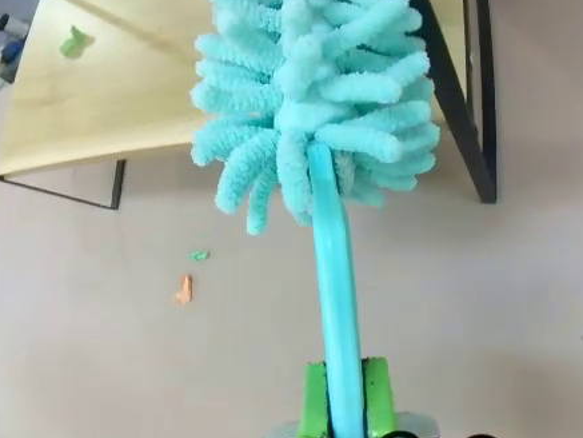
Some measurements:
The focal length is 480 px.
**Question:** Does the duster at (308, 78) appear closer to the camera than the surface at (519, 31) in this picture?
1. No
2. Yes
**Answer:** 2

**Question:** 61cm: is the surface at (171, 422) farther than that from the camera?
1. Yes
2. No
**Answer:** 2

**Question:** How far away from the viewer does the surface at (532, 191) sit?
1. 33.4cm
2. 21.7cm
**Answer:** 1

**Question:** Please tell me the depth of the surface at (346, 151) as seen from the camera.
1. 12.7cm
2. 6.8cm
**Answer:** 1

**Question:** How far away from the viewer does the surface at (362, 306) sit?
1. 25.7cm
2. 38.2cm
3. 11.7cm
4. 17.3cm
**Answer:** 2

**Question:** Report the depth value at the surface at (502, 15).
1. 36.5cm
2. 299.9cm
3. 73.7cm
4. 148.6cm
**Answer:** 1

